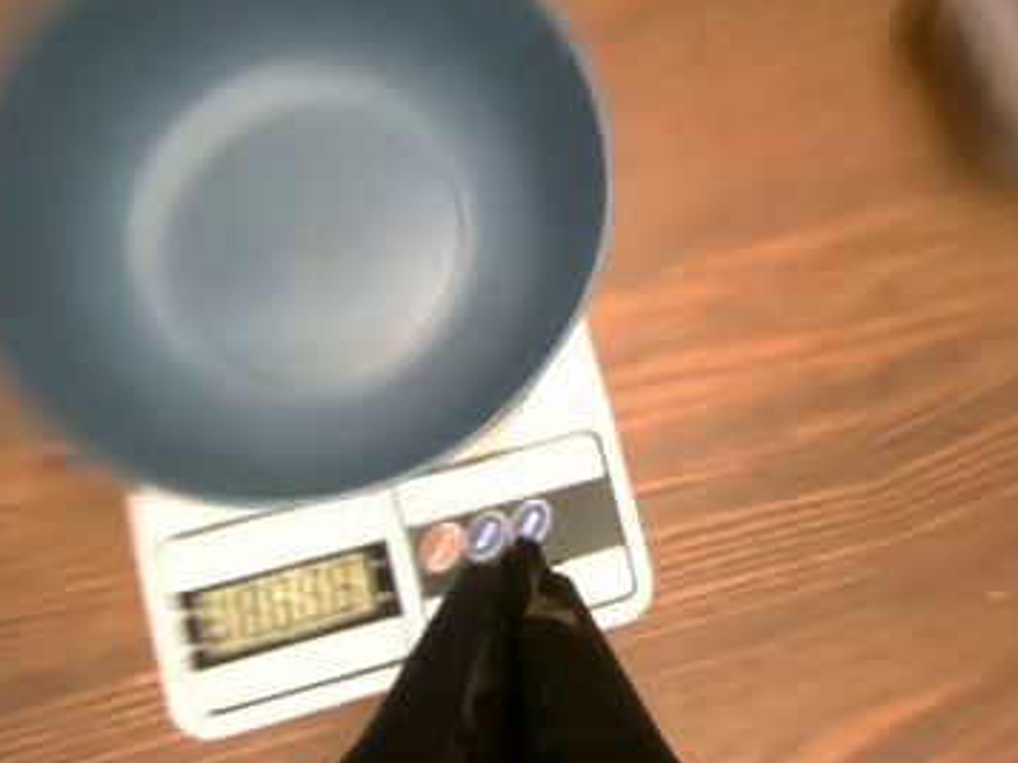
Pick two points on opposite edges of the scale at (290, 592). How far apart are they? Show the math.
Actual span ≈ 15.5 cm
Edge pixels: (148, 603), (624, 468)
Span in pixels = √((624 - 148)² + (603 - 468)²) = 495 px
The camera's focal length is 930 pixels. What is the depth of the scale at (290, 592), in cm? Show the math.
Distance from the camera = focal length · actual span / span in pixels = 930 · 15.5 / 495 = 29.1 cm
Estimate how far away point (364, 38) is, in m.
0.297
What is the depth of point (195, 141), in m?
0.298
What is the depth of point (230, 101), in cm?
30.0
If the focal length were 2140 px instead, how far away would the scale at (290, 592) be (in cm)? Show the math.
Distance from the camera = focal length · actual span / span in pixels = 2140 · 15.5 / 495 = 67.0 cm
